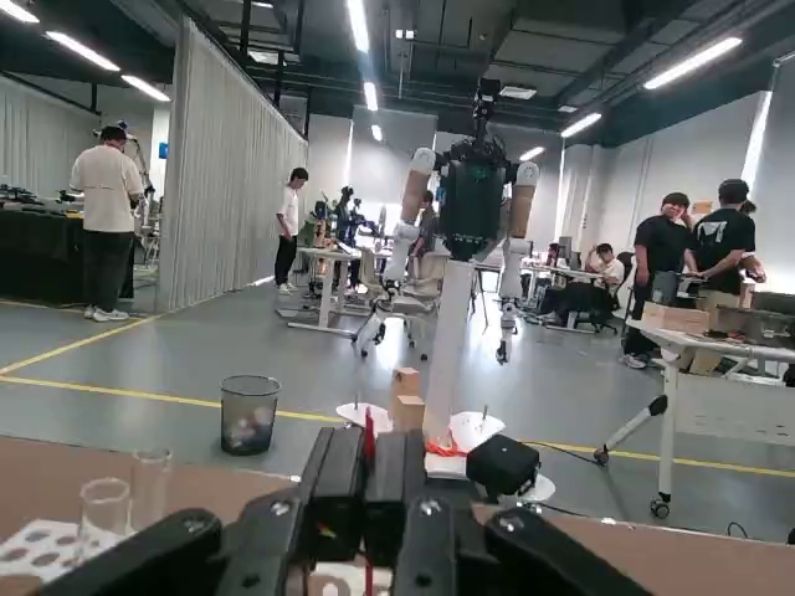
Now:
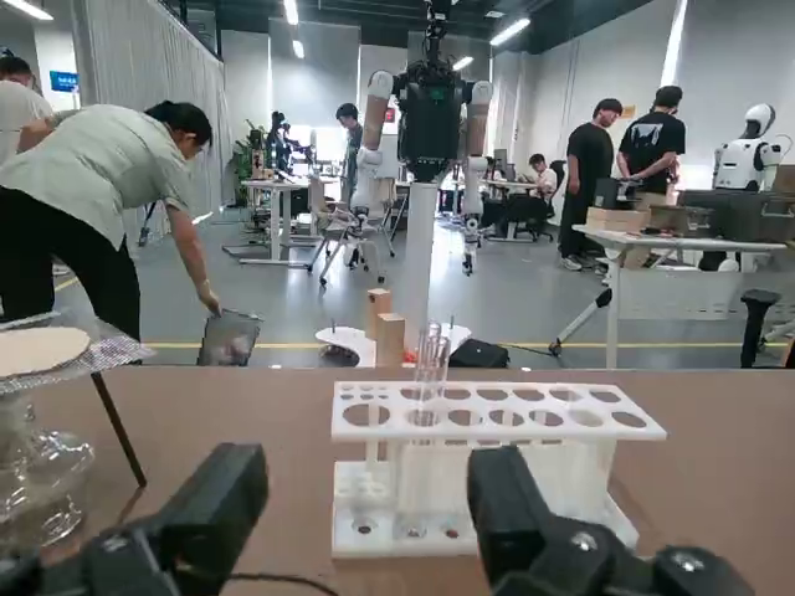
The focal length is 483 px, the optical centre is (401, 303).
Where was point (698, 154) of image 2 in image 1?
[785, 256]
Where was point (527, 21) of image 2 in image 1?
[598, 116]
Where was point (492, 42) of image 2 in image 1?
[563, 135]
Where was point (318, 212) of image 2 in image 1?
[367, 284]
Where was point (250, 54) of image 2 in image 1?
[333, 135]
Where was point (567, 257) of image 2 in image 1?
[629, 354]
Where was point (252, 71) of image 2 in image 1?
[333, 150]
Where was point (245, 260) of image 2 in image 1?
[293, 323]
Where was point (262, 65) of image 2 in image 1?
[343, 145]
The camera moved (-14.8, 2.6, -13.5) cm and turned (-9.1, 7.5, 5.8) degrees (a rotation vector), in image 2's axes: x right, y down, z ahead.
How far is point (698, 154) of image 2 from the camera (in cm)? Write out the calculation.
Same point in image 1: (785, 256)
Lens distortion: small
Corrected for the turn = (785, 256) rotated by (9.1, -7.5, -5.8) degrees = (692, 151)
Parallax in x = 692 - 698 = -6 px, too small to triangulate
Depth ≈ 522.1 cm
